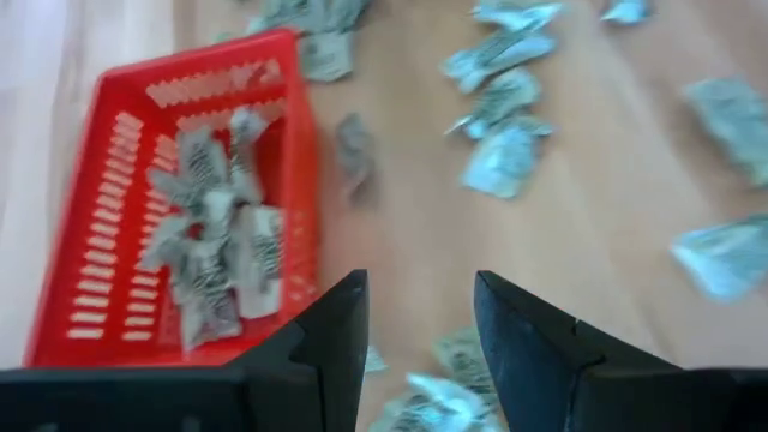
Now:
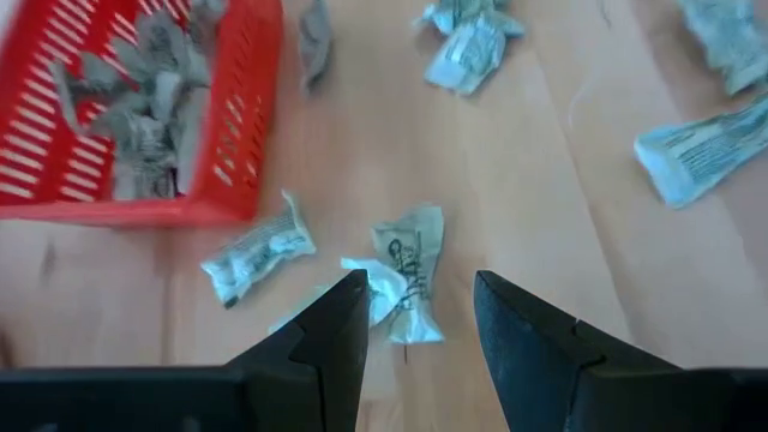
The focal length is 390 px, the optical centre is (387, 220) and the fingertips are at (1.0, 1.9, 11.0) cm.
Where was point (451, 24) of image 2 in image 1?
[482, 130]
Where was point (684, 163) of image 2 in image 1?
[725, 261]
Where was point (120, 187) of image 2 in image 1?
[186, 315]
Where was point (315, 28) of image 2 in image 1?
[352, 141]
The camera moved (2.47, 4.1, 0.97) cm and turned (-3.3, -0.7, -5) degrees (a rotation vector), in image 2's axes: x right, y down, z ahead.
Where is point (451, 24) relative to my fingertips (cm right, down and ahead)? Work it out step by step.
In image 1: (482, 130)
Lens distortion: small
Without the rotation = (482, 130) rotated by (3.3, 0.7, 5) degrees = (497, 115)
Parallax in y = 115 - 24 = 91 px
Pixels from centre = 115 - 220 = -105 px
Depth = (focal length * move down - pixels from centre * move ahead) / parallax = (390 * 4.1 - (-105) * 0.97) / 91 = (1599 - (-101.85)) / 91 = 1700.85 / 91 = 18.7 cm
Right of the camera = (x - centre x) * depth / focal length = (451 - 387) * 18.7 / 390 = 3.1 cm
Down from the camera = (y - centre y) * depth / focal length = (24 - 220) * 18.7 / 390 = -9.4 cm
Offset = (right, down, depth) - fingertips = (3.1, -9.4, 18.7) - (1.0, 1.9, 11.0) = (2.1, -11.3, 7.7) cm
Is that point where the fingertips would close? no
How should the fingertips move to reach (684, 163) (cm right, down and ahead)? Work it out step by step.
In image 1: (725, 261)
Lens distortion: small
Without the rotation = (725, 261) rotated by (3.3, 0.7, 5) degrees = (727, 268)
Parallax in y = 268 - 163 = 105 px
Pixels from centre = 268 - 220 = 48 px
Depth = (focal length * move down - pixels from centre * move ahead) / parallax = (390 * 4.1 - 48 * 0.97) / 105 = (1599 - 46.56) / 105 = 1552.44 / 105 = 14.8 cm
Right of the camera = (x - centre x) * depth / focal length = (684 - 387) * 14.8 / 390 = 11.3 cm
Down from the camera = (y - centre y) * depth / focal length = (163 - 220) * 14.8 / 390 = -2.2 cm
Offset = (right, down, depth) - fingertips = (11.3, -2.2, 14.8) - (1.0, 1.9, 11.0) = (10.3, -4.1, 3.8) cm
Is that point where the fingertips would close? no
